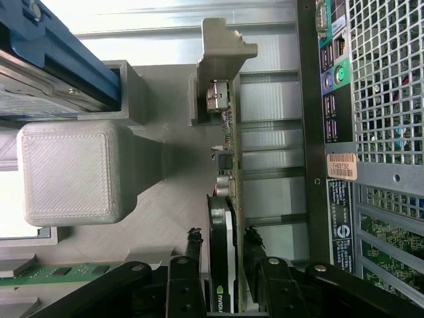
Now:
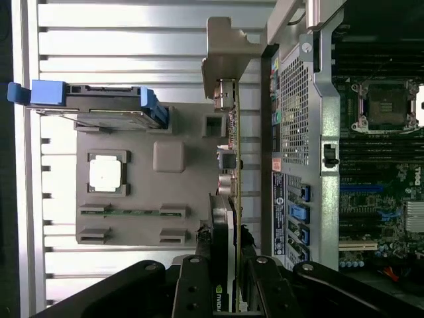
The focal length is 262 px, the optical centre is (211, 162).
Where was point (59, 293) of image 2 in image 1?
out of view
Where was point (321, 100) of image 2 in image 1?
out of view
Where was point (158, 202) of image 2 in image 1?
[121, 246]
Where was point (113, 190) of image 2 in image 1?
[34, 234]
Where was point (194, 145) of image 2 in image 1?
[179, 142]
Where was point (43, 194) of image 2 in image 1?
out of view
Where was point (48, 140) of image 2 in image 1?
out of view
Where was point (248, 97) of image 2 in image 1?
[273, 51]
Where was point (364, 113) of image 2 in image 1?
out of view
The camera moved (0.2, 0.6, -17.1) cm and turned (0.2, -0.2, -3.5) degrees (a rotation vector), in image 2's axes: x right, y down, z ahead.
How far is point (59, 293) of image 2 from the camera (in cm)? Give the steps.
Same point in image 1: out of view, so can't triangulate
Depth ≈ 38.6 cm
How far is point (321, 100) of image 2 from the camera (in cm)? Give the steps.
Same point in image 1: out of view, so can't triangulate
Depth ≈ 21.7 cm
